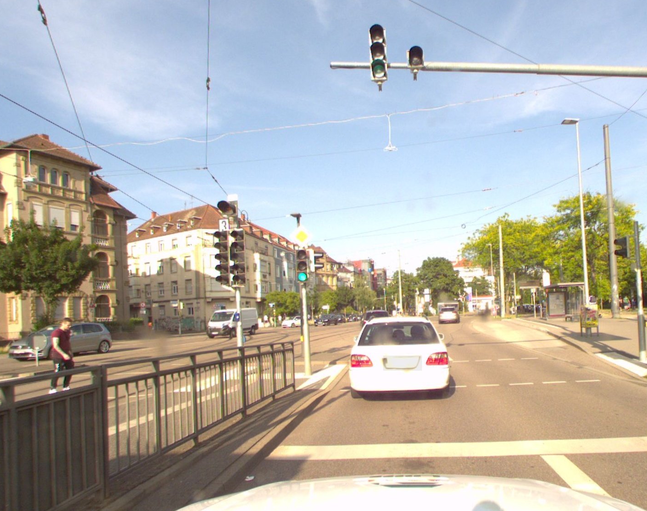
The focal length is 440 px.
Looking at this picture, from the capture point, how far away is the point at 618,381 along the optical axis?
7779 mm

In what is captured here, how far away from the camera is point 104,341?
77.1ft

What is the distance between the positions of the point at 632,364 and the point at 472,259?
5138cm

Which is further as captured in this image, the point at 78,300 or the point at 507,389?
the point at 78,300

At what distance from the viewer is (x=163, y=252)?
71546 millimetres

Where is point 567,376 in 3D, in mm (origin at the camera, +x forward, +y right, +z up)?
(8681, 5311, -2571)

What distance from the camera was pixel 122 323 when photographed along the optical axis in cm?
4229

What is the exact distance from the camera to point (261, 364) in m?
6.91

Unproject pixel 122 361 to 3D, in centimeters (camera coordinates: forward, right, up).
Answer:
(373, -153, -84)

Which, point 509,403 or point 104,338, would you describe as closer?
point 509,403

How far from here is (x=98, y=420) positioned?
3.35 m

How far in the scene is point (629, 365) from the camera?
9.24 m

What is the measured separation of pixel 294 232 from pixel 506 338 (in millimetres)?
12881

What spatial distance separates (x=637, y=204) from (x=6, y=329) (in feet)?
173

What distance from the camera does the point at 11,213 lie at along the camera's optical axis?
134ft

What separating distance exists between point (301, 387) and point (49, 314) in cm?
3050

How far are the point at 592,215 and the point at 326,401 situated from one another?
35752 millimetres

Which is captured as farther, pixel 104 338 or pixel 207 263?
pixel 207 263

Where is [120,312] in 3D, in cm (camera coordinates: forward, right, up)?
(4817, -1976, -595)

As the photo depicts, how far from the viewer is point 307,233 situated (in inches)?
457

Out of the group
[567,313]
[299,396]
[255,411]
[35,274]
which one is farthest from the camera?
[35,274]

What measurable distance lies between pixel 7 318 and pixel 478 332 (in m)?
37.5

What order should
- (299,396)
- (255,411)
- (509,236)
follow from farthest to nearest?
(509,236), (299,396), (255,411)
